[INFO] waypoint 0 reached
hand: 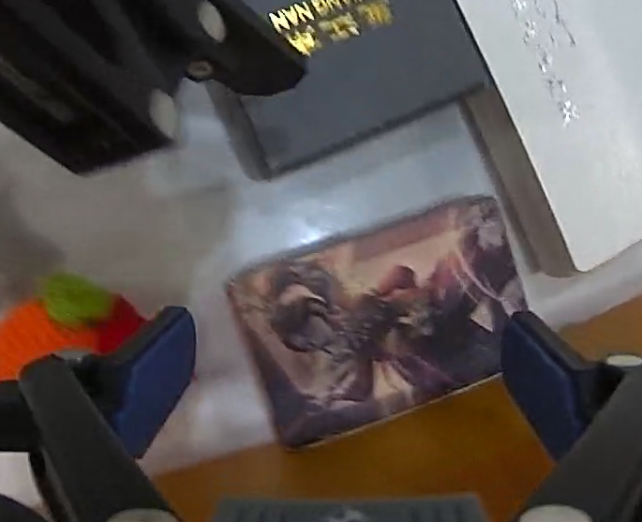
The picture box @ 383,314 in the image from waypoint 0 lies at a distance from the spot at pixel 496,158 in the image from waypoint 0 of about 2.7 in.
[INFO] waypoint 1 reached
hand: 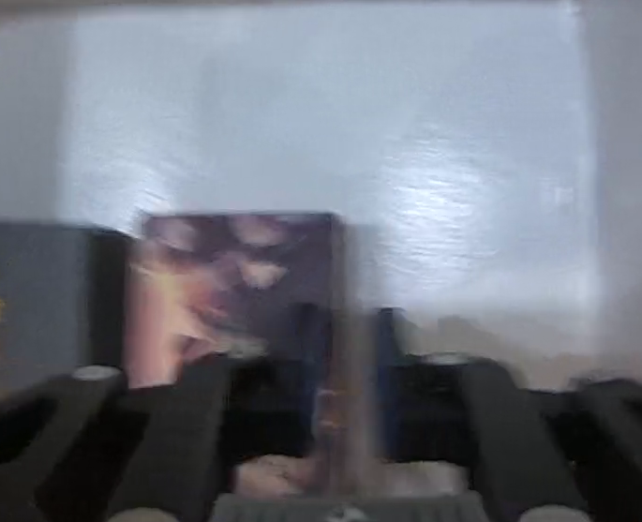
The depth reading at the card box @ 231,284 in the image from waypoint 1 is 6.0 in.
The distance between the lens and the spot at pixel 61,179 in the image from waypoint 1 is 7.3 in.
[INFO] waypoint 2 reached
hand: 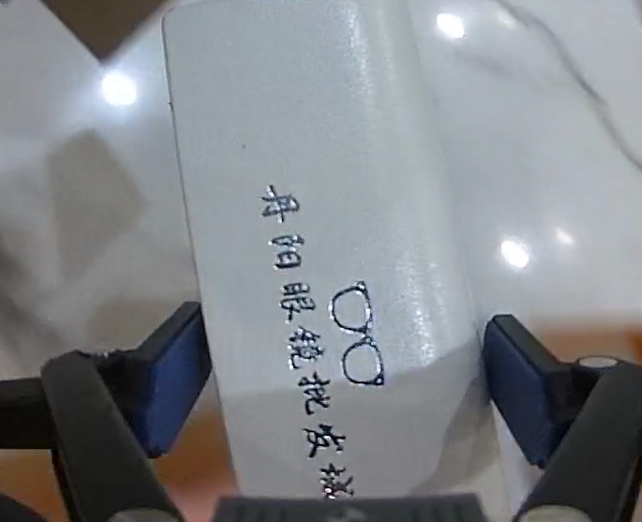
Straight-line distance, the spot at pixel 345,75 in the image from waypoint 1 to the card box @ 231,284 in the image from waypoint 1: 2.4 in.
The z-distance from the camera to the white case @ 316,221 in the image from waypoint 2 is 4.3 in.
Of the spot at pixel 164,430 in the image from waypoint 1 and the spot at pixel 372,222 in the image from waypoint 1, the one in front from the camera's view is the spot at pixel 164,430 in the image from waypoint 1.
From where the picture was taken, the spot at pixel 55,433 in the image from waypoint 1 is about 2.9 in away.
